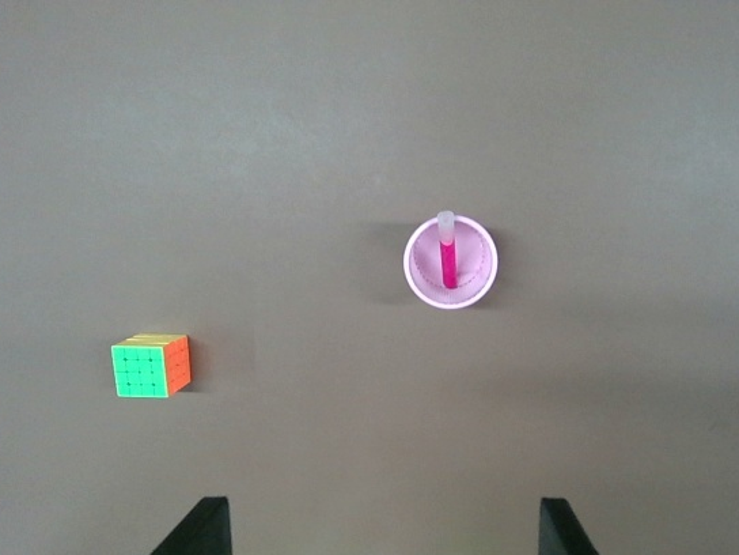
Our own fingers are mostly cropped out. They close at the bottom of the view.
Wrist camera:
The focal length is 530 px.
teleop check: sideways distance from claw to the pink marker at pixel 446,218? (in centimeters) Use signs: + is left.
-3.6
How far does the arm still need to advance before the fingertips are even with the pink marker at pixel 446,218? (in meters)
0.337
